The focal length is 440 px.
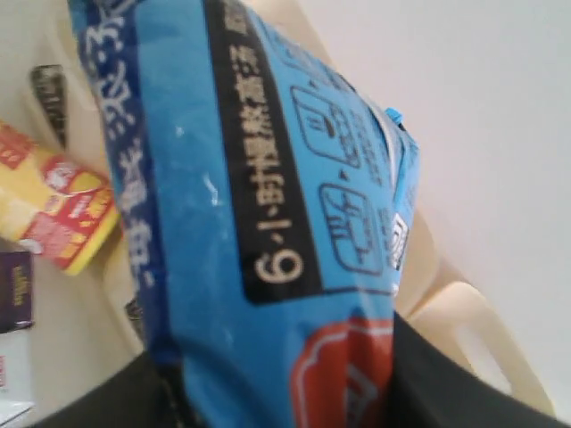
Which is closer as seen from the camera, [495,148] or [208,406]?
[208,406]

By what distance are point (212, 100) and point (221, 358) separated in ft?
0.122

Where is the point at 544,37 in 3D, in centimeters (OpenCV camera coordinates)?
(19.5, -11.9, 33.3)

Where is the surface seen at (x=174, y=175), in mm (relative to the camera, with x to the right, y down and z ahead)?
(-16, -3, 64)

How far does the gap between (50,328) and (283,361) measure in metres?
0.310

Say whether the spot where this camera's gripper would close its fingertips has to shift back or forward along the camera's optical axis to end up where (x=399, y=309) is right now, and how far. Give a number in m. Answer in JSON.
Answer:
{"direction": "forward", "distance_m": 0.218}

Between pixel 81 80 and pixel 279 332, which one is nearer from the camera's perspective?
pixel 279 332

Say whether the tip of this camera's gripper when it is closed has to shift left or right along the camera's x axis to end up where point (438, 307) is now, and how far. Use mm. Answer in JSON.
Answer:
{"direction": "right", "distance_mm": 130}

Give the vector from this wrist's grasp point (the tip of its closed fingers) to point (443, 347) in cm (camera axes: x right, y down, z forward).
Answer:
(16.1, 12.1, 32.6)

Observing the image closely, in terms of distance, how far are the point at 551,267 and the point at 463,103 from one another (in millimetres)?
158

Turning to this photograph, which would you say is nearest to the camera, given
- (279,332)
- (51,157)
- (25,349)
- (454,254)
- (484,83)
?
(279,332)

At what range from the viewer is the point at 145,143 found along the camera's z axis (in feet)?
0.214

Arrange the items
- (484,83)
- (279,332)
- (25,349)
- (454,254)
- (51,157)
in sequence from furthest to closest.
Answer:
1. (454,254)
2. (484,83)
3. (51,157)
4. (25,349)
5. (279,332)

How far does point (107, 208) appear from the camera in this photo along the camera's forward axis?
0.302m

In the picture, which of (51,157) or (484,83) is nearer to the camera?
(51,157)

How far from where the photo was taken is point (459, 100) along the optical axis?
15.13 inches

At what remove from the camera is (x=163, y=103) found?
0.213 feet

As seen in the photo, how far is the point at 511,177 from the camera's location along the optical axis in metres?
0.375

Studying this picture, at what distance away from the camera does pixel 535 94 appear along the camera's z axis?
0.347m

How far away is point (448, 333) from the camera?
0.442 metres

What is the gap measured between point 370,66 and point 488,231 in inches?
7.43

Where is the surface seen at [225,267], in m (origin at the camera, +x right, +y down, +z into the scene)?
(-0.008, 0.010, 0.062)

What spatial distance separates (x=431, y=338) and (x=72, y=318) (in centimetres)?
33.5

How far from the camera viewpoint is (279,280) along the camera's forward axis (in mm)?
62

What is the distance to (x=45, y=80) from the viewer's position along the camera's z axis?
33.7cm

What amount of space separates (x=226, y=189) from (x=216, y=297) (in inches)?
0.60

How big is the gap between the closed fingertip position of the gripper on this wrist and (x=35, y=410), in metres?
0.253
